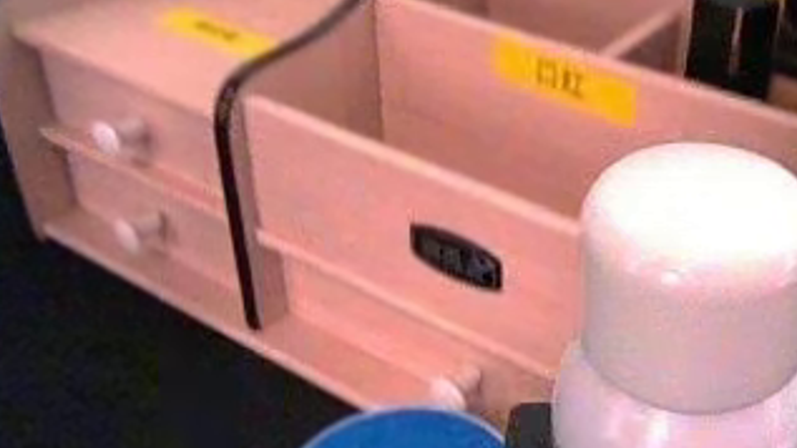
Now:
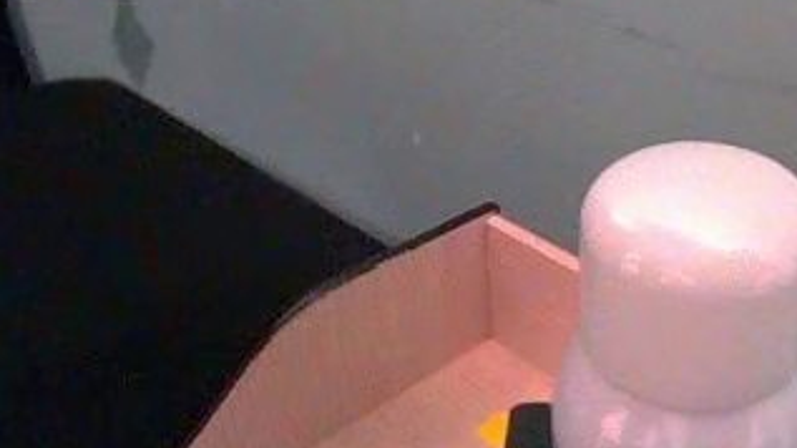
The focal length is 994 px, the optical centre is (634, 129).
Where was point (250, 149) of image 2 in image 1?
out of view
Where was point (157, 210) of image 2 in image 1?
out of view
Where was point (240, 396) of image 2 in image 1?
out of view
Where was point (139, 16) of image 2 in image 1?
out of view
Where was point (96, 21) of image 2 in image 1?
out of view
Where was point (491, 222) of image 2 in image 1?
out of view
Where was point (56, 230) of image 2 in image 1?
out of view
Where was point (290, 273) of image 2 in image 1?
out of view
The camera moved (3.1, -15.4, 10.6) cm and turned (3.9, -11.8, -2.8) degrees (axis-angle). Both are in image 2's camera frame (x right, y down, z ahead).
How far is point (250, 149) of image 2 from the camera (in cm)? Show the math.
Same point in image 1: out of view, so can't triangulate
Depth: about 68.0 cm
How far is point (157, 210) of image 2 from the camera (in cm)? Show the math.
Same point in image 1: out of view, so can't triangulate
Depth: about 61.4 cm
